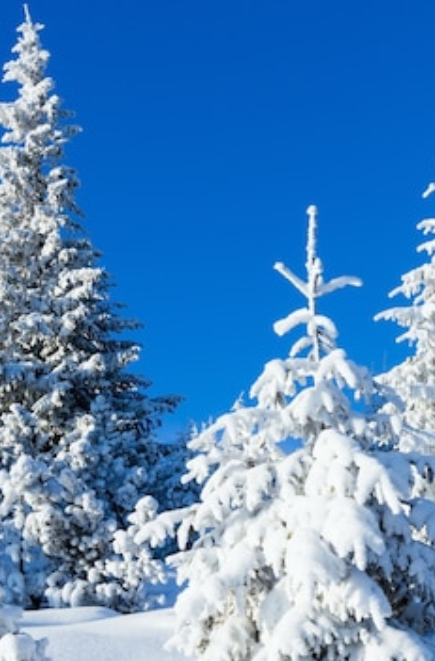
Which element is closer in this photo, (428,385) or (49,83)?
(428,385)

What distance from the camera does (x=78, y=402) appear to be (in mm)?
21582

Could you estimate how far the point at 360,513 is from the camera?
625cm

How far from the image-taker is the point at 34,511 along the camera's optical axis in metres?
17.4

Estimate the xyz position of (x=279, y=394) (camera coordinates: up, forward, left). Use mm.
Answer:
(-558, 7290, -540)

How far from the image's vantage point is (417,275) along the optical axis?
1763 cm

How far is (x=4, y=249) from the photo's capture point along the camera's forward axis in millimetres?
22834

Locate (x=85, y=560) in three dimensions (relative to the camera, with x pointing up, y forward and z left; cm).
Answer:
(-480, 1747, 275)

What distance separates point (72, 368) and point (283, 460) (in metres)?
14.1

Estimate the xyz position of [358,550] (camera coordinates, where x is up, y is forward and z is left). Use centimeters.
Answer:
(-160, 599, -102)

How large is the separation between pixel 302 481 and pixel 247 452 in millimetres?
592

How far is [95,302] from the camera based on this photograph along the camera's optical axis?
22.1 m

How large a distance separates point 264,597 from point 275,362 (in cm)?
198

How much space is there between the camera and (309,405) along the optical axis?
6.86m

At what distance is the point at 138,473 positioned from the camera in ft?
61.6

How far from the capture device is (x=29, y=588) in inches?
700

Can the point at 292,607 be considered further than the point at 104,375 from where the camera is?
No

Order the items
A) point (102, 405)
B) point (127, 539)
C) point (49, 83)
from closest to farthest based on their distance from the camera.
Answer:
point (127, 539), point (102, 405), point (49, 83)

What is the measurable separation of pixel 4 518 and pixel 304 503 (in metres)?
13.9

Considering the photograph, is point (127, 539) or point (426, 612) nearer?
point (426, 612)

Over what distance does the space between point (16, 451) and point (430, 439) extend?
14361 mm

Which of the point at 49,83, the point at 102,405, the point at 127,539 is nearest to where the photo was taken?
the point at 127,539

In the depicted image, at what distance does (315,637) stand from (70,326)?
15.5 m
